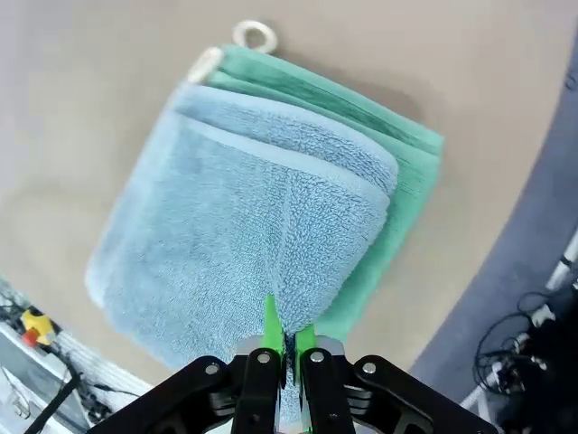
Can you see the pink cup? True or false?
false

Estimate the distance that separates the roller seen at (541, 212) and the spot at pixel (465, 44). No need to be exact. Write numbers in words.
no roller in this image

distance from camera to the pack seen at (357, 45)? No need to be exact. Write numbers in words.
not found

